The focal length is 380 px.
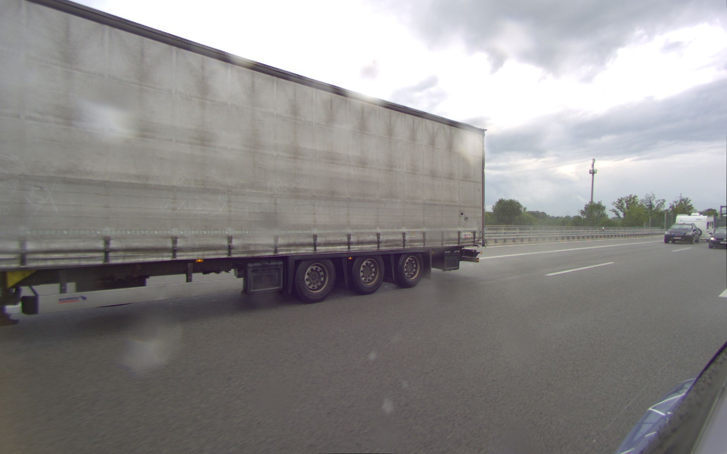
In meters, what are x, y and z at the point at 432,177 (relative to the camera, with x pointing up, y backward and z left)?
(1.04, -8.96, -1.77)

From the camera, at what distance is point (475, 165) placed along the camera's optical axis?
1018 cm

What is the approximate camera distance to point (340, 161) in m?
7.16

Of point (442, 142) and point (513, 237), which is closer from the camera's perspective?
point (442, 142)

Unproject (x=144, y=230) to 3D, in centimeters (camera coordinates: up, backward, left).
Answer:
(-10, -497, 283)

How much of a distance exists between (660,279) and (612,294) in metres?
3.46

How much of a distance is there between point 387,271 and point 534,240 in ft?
80.4

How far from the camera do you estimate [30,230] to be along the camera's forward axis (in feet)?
13.9

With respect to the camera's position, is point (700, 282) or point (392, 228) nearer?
point (392, 228)

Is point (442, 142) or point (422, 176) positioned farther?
point (442, 142)

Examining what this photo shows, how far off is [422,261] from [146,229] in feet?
19.1

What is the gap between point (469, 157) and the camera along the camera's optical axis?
392 inches

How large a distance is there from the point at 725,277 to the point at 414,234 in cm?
916

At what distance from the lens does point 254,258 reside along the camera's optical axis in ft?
20.3

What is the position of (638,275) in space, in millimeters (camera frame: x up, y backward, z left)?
(-1432, -10525, -7845)

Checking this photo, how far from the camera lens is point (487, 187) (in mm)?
10545

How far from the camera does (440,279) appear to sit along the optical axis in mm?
9449

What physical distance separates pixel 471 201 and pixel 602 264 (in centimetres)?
667

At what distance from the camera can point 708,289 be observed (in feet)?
27.6

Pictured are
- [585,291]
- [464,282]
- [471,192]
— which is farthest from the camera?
[471,192]

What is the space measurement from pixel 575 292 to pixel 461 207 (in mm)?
3163

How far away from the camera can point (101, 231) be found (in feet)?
15.3

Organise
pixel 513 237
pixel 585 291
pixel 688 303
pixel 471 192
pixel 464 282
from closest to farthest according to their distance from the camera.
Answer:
pixel 688 303 → pixel 585 291 → pixel 464 282 → pixel 471 192 → pixel 513 237
